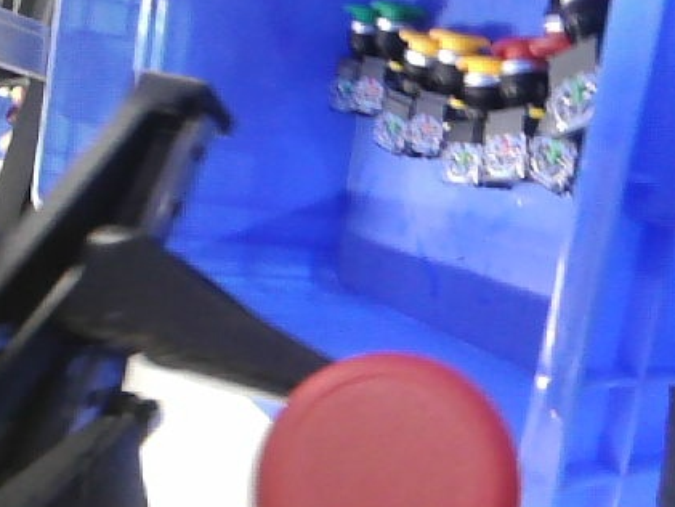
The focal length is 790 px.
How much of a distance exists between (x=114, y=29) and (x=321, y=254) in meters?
0.43

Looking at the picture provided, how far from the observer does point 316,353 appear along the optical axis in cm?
14.9

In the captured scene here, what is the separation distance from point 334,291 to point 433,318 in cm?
11.1

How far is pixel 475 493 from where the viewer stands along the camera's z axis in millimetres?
102

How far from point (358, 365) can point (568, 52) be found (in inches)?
11.04

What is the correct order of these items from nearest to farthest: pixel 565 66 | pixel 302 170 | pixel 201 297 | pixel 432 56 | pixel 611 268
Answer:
pixel 201 297
pixel 611 268
pixel 565 66
pixel 432 56
pixel 302 170

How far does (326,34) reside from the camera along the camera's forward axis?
23.26 inches

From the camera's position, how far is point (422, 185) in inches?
20.92

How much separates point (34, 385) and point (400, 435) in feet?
0.29

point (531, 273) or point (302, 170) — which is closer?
point (531, 273)

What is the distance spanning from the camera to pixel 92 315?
0.504 feet

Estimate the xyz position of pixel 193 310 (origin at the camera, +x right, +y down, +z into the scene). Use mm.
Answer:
(-27, 11, 151)

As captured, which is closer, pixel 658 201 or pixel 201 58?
pixel 658 201

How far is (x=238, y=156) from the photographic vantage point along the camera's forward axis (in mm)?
581

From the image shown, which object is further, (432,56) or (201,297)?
(432,56)

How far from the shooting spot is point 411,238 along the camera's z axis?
1.769 feet

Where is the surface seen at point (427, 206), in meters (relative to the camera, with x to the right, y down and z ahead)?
(0.060, -0.032, 0.525)

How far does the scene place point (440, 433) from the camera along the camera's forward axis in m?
0.11

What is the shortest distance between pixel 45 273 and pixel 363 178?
443mm

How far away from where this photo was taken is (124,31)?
2.917 feet

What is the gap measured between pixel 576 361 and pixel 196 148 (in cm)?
10.5

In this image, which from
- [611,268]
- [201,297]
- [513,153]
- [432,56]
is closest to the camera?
[201,297]

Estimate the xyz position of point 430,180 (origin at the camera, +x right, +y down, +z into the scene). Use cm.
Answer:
(6.2, -4.9, 52.3)
